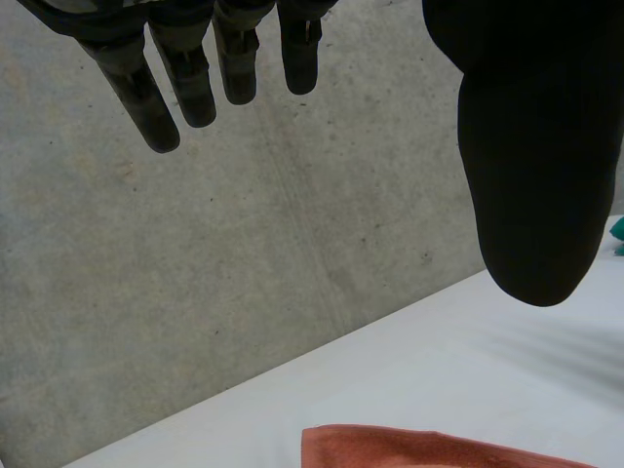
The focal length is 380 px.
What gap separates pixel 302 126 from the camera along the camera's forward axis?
69.7 cm

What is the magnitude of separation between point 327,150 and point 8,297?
1.873 ft

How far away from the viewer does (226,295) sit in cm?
66.6

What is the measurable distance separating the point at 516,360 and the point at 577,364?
0.060 metres

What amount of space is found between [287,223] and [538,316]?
16.38 inches

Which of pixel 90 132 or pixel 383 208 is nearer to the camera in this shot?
pixel 90 132

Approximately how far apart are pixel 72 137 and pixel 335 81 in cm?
45.9

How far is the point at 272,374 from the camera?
65.6cm

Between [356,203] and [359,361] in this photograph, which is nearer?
[359,361]

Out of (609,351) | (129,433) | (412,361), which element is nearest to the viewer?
(609,351)

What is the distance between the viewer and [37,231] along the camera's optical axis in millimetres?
594

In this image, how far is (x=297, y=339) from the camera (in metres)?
0.698

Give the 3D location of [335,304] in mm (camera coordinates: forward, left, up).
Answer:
(716, -43, -126)

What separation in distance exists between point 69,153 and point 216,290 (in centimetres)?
32.1

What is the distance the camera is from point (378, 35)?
73.3 cm

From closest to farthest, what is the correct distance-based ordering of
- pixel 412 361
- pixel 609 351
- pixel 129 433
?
pixel 609 351, pixel 412 361, pixel 129 433

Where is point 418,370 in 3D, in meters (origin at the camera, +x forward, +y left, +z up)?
(0.491, -0.136, -0.171)

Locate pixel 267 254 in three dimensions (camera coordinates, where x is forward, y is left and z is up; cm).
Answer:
(68.3, 8.1, -3.1)

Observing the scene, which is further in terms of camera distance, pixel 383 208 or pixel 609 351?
pixel 383 208

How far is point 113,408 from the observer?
62.3 cm

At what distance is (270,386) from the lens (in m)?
0.609

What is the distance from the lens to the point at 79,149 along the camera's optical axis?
1.992 feet

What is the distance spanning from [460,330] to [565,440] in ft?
0.847
